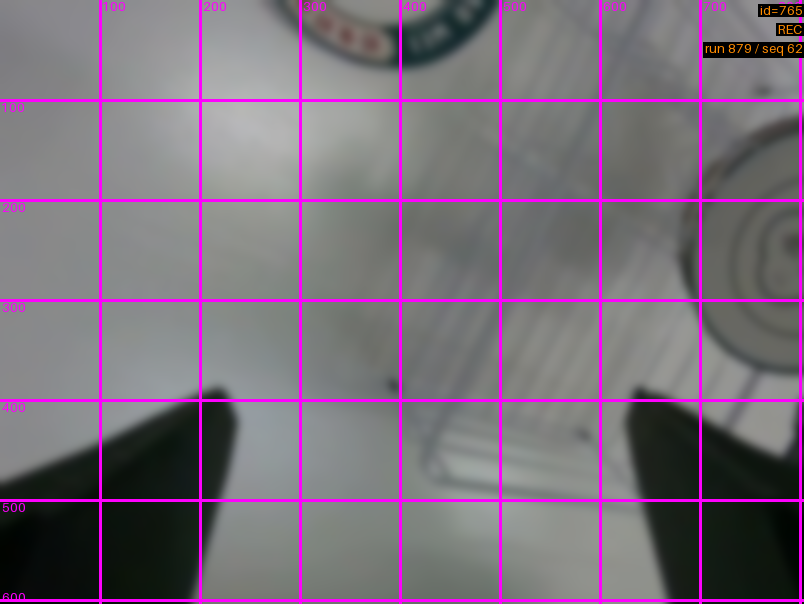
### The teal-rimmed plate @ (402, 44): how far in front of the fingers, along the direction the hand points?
~31.9 centimetres

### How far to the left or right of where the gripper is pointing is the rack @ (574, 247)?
Right: 10.7 centimetres

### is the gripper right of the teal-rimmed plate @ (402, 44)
Yep

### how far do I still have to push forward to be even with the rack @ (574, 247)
~33.2 centimetres

